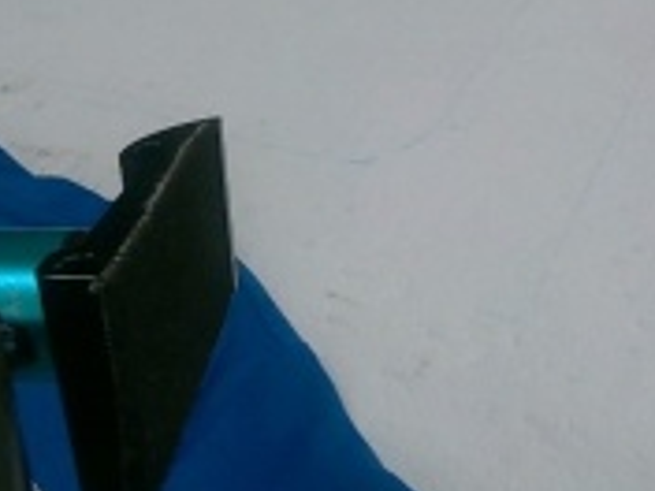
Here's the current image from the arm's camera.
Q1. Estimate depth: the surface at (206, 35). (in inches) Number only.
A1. 17.0

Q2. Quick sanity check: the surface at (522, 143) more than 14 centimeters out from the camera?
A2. yes

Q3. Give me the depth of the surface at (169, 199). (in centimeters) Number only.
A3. 9.0

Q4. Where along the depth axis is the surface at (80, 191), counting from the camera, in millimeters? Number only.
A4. 337

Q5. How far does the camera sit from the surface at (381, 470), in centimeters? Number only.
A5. 22.1

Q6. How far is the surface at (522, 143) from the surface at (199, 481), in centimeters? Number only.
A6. 17.8

